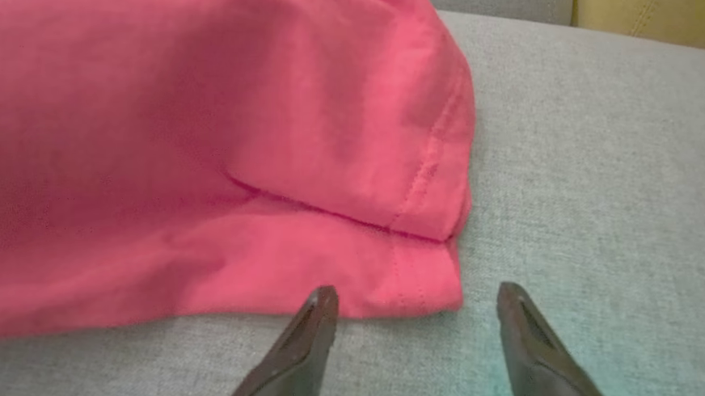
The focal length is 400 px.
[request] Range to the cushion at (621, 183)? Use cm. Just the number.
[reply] 14.7
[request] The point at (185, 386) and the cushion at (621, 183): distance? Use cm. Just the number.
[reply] 16.7
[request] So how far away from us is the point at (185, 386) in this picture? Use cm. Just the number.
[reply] 10.8
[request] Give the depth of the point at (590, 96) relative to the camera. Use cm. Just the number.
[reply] 18.4
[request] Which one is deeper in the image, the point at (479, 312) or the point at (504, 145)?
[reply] point at (504, 145)
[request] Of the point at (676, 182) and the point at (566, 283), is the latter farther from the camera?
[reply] no
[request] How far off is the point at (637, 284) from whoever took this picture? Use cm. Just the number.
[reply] 11.9
